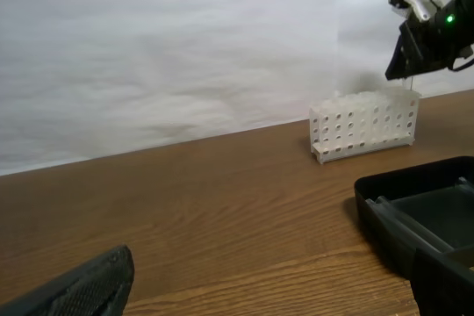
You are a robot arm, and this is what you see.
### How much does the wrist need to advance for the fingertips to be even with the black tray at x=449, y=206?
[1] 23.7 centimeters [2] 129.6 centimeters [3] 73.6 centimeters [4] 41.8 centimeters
1

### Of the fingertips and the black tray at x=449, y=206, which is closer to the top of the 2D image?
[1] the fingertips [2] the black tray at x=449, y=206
2

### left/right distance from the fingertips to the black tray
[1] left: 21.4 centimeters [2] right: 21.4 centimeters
2

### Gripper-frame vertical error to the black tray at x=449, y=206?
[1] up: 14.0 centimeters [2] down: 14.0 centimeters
2

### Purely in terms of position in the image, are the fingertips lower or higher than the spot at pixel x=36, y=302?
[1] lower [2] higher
2

